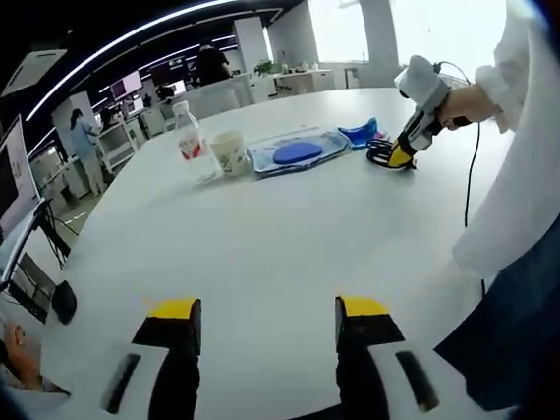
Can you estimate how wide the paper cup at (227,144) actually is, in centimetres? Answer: 5.7 centimetres or so.
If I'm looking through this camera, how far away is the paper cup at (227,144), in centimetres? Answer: I'd estimate 36.7 centimetres.
